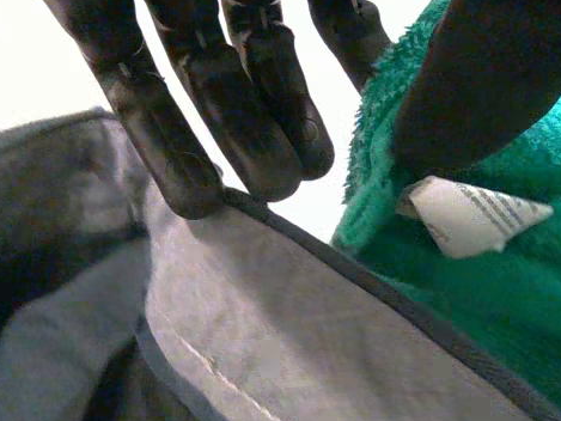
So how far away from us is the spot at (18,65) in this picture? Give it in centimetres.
53.0
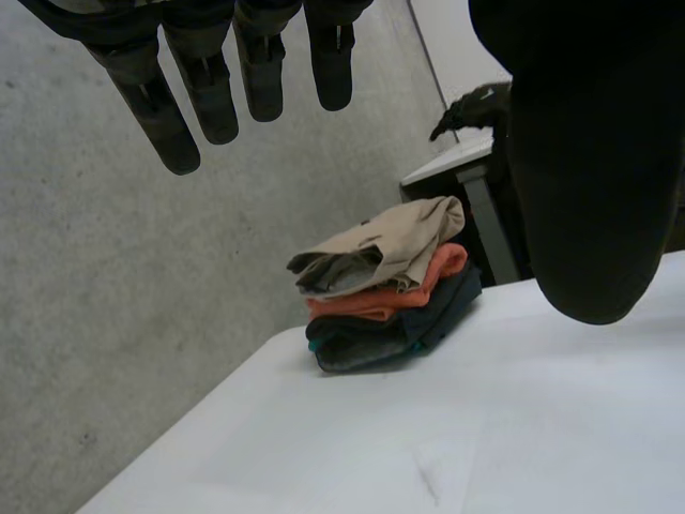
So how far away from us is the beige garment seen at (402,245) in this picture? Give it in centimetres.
52.8
